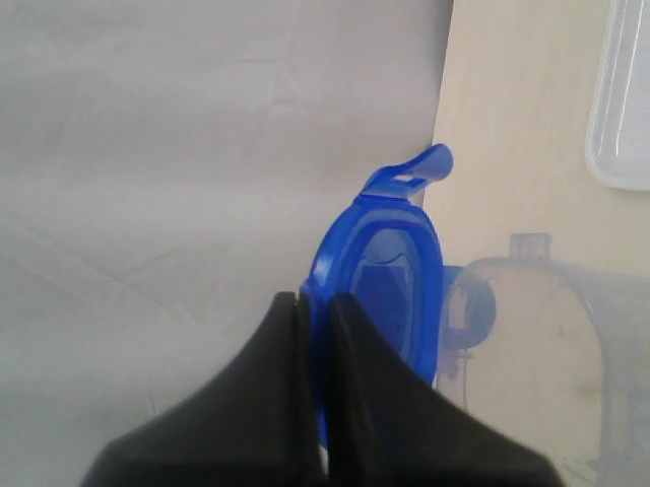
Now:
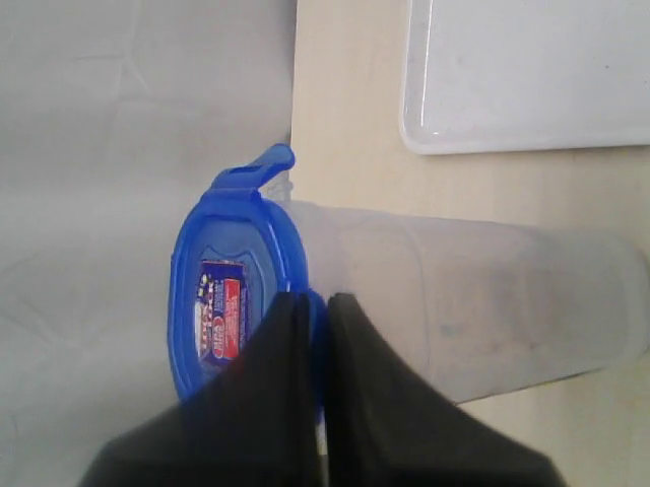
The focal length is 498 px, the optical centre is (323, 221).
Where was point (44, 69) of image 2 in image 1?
[208, 70]
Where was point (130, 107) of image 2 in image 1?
[281, 110]
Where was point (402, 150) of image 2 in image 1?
[580, 179]
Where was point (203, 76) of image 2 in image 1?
[352, 82]
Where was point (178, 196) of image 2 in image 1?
[316, 201]
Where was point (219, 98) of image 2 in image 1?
[365, 106]
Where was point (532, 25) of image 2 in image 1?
out of view
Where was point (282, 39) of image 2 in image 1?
[434, 46]
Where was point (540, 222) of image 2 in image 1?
out of view
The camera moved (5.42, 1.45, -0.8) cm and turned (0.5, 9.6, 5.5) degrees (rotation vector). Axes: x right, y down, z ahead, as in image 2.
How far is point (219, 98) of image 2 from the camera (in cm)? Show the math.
In image 1: (365, 106)
Lens distortion: small
Without the rotation = (365, 106) rotated by (-0.5, -9.6, -5.5) degrees = (270, 111)
Parallax in x = 270 - 219 = 51 px
Pixels from centre = 270 - 323 = -53 px
Depth = (focal length × move right - pixels from centre × move ahead) / parallax = (498 × 5.42 - (-53) × (-0.8)) / 51 = (2699.16 - 42.4) / 51 = 2656.76 / 51 = 52.1 cm
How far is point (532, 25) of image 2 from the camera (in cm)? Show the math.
In image 1: out of view, so can't triangulate
Depth by eye ≈ 27.8 cm
